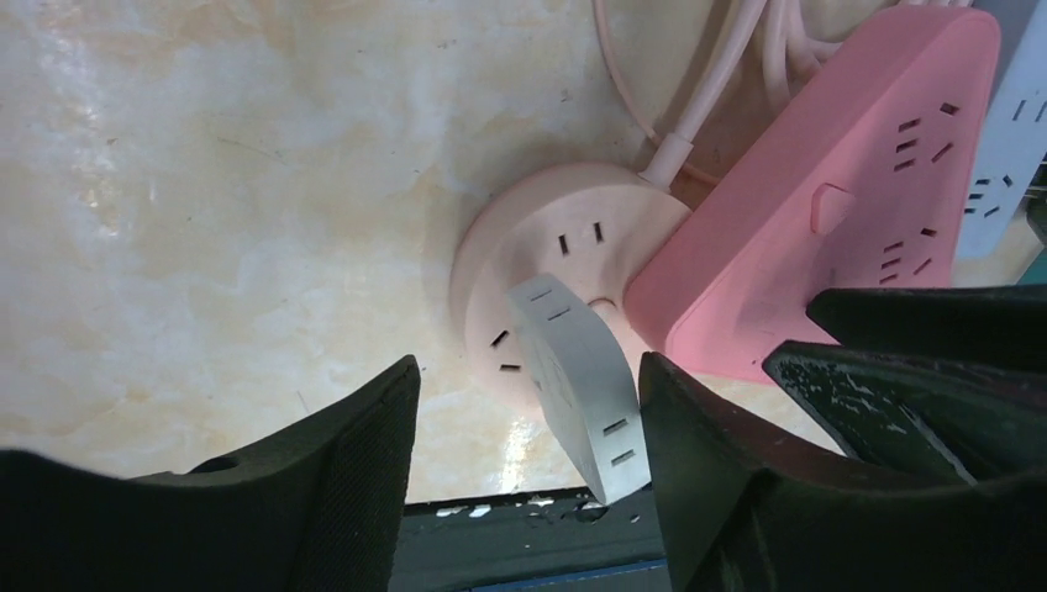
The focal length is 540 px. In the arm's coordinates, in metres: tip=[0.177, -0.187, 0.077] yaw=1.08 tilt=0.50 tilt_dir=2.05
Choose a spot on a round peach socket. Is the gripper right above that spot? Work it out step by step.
Round peach socket: pixel (543, 246)
Going straight down, the gripper lands at: (512, 329)
Error right in the image ~ 0.016 m
Error up in the image ~ 0.020 m
Image right, in the arm's axes = (cos(yaw), sin(yaw)) = (cos(1.08), sin(1.08)) = (0.471, 0.882)
Image up, in the arm's axes = (-sin(yaw), cos(yaw)) = (-0.882, 0.471)
Move = error right * image right + error up * image up = 0.016 * (0.471, 0.882) + 0.020 * (-0.882, 0.471) = (-0.010, 0.024) m
Goal = tip + move = (0.177, -0.187) + (-0.010, 0.024) = (0.167, -0.163) m
Distance to move = sqrt((-0.010)**2 + 0.024**2) = 0.026 m
Lined up (within 0.02 m)? 0.026 >= 0.02, so no
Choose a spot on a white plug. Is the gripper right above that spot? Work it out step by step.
White plug: pixel (573, 371)
Going straight down, the gripper lands at: (512, 329)
Error right in the image ~ 0.008 m
Error up in the image ~ 0.003 m
Image right, in the arm's axes = (cos(yaw), sin(yaw)) = (cos(1.08), sin(1.08)) = (0.471, 0.882)
Image up, in the arm's axes = (-sin(yaw), cos(yaw)) = (-0.882, 0.471)
Move = error right * image right + error up * image up = 0.008 * (0.471, 0.882) + 0.003 * (-0.882, 0.471) = (0.001, 0.008) m
Goal = tip + move = (0.177, -0.187) + (0.001, 0.008) = (0.178, -0.179) m
Distance to move = sqrt(0.001**2 + 0.008**2) = 0.008 m
Lined up (within 0.02 m)? 0.008 < 0.02, so yes
